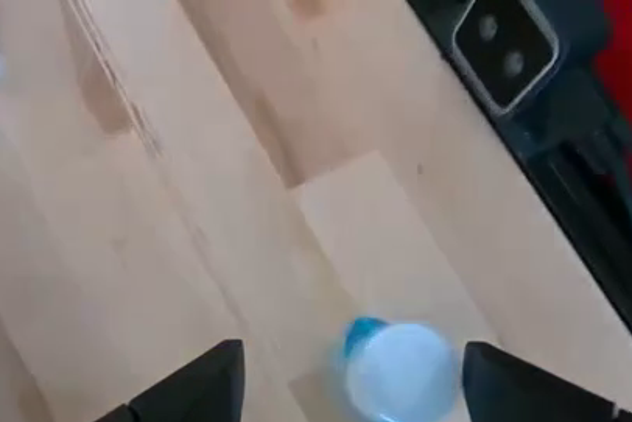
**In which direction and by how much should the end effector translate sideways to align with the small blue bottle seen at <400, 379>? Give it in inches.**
0.5 in to the right

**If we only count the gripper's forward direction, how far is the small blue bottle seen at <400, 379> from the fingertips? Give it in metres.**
0.009 m

